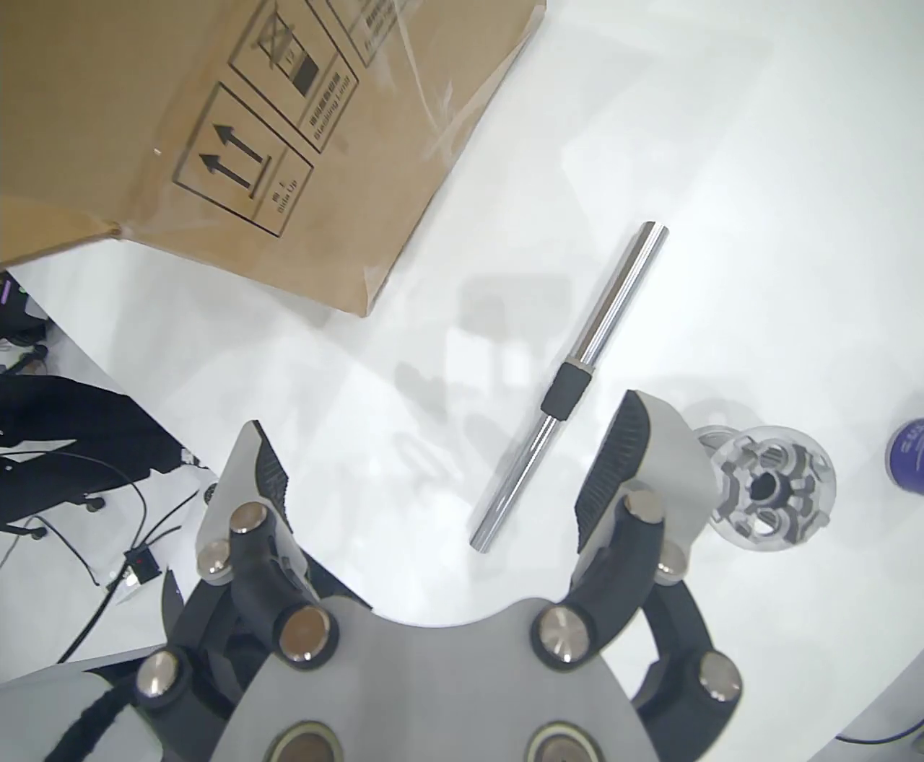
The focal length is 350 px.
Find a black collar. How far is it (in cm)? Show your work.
Position in the image: (568, 390)
Opposite edges: (551, 417), (580, 363)
Size in pixels = √((580 - 551)² + (417 - 363)²) = 61 px
Actual size ≈ 3.6 cm
Depth = focal length × actual size / size in pixels = 350 × 3.6 / 61 = 20.7 cm
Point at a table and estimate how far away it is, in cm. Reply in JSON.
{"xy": [722, 129], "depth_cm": 18.4}
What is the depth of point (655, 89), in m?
0.19
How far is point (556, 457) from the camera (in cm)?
22.3
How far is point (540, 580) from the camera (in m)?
0.23
